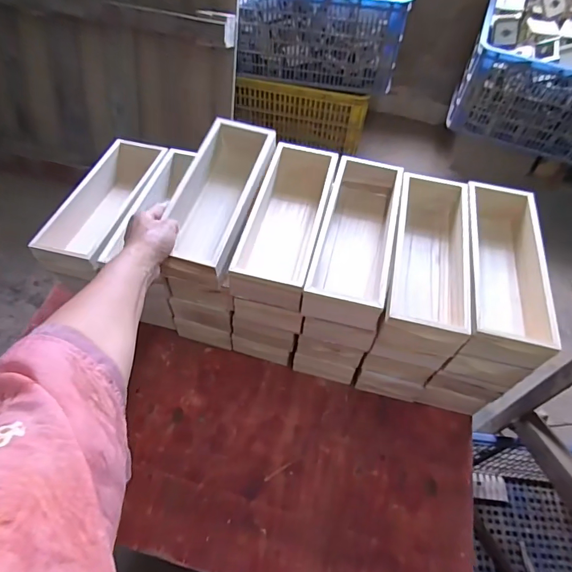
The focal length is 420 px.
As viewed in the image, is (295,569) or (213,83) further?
(213,83)

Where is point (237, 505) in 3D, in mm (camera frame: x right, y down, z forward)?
(-71, 320, 605)

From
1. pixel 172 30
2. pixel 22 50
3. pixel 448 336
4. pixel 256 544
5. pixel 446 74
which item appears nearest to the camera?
pixel 448 336

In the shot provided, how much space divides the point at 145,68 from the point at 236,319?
44.36 inches

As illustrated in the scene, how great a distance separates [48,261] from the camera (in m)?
0.66

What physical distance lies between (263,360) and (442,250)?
1.156 ft

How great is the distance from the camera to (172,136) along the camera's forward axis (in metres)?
1.48

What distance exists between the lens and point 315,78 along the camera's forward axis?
148.5 centimetres

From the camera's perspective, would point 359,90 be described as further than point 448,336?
Yes

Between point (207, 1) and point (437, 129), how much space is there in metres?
1.04

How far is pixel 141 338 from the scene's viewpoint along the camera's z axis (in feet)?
2.45

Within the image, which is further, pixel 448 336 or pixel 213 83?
pixel 213 83

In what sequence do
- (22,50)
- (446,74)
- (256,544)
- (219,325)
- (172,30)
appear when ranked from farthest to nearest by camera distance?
(446,74)
(22,50)
(172,30)
(219,325)
(256,544)

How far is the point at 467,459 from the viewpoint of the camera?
25.67 inches

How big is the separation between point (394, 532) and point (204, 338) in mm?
421

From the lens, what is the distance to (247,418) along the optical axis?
67.8 cm

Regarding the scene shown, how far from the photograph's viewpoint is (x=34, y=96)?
1.52m

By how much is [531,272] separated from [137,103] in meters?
1.37

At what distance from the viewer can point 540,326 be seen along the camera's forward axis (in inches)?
22.41

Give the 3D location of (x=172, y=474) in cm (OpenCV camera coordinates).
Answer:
(-17.0, 28.2, 62.1)

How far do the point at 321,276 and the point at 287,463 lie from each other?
0.29 m

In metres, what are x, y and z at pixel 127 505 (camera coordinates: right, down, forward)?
(-0.224, 0.308, 0.586)

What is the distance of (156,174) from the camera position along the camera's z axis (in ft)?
2.44
